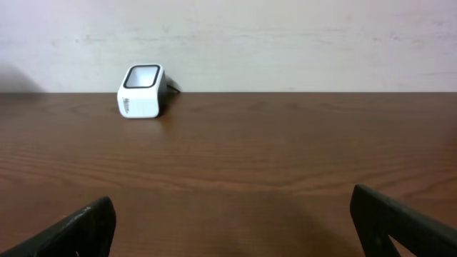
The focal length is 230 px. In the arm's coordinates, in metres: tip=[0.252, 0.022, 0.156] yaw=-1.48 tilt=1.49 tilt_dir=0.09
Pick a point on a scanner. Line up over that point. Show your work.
Scanner: at (141, 91)
Where the gripper would land: below the picture
Gap right in the picture ≈ -0.179 m
Gap up in the picture ≈ 0.389 m
Picture right, in the arm's axes = (cos(yaw), sin(yaw)) = (cos(-1.48), sin(-1.48)) = (0.091, -0.996)
Picture up, in the arm's axes = (-sin(yaw), cos(yaw)) = (0.996, 0.091)
Move = gap right · picture right + gap up · picture up = -0.179 · (0.091, -0.996) + 0.389 · (0.996, 0.091) = (0.371, 0.214) m
Target = tip + move = (0.252, 0.022) + (0.371, 0.214) = (0.623, 0.236) m
Length of the move = √(0.371² + 0.214²) = 0.428 m
Lined up to begin with (within 0.02 m)? 0.428 ≥ 0.02, so no
